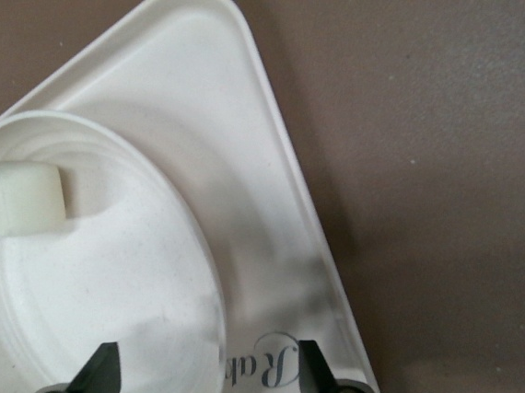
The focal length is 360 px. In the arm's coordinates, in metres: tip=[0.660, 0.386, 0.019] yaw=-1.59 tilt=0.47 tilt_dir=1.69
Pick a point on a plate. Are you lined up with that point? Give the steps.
Plate: pixel (124, 275)
Where the gripper would land: (217, 343)
Offset right in the image ≈ -0.057 m
Offset up in the image ≈ 0.026 m
Image right, in the arm's axes = (cos(yaw), sin(yaw)) = (cos(-1.59), sin(-1.59)) = (-0.019, -1.000)
Image up, in the arm's axes = (-sin(yaw), cos(yaw)) = (1.000, -0.019)
Move = offset right * image right + offset up * image up = -0.057 * (-0.019, -1.000) + 0.026 * (1.000, -0.019) = (0.027, 0.057) m
Target = tip + move = (0.660, 0.386) + (0.027, 0.057) = (0.687, 0.443) m
Distance to move = sqrt(0.027^2 + 0.057^2) = 0.063 m
Lined up (within 0.02 m)? 0.063 >= 0.02, so no
